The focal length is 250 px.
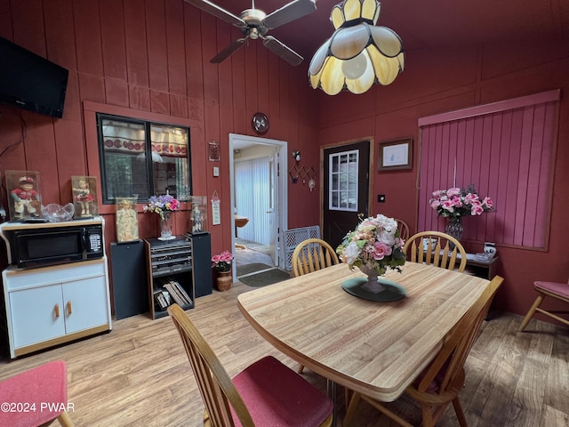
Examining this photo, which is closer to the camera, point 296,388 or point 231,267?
point 296,388

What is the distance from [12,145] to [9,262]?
1001mm

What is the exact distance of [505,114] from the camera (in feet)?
8.20

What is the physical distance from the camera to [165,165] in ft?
9.64

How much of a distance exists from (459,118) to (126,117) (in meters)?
3.65

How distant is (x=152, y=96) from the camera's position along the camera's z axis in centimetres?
277

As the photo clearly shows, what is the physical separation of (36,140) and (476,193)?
435 cm

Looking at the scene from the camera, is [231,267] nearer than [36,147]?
No

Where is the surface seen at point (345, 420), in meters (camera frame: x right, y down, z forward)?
(0.33, 1.11, 1.33)

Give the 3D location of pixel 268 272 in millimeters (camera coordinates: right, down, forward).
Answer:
(-263, 946, 3936)

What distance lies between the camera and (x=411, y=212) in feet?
10.8

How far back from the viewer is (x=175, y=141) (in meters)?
2.99

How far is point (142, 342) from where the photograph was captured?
214 cm

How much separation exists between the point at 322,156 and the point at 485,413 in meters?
3.70

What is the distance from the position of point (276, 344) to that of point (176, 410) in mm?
1040

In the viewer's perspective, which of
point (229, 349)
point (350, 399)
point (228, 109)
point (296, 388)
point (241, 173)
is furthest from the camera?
point (241, 173)

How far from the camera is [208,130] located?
10.5 feet

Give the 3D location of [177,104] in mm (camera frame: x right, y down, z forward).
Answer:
(-1279, -1300, 2936)

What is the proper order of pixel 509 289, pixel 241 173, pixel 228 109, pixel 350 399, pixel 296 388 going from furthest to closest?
pixel 241 173
pixel 228 109
pixel 509 289
pixel 350 399
pixel 296 388

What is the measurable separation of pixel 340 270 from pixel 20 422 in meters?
1.67

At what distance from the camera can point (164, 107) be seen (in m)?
2.85

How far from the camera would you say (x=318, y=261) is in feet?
6.88

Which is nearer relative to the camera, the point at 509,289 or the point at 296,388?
the point at 296,388
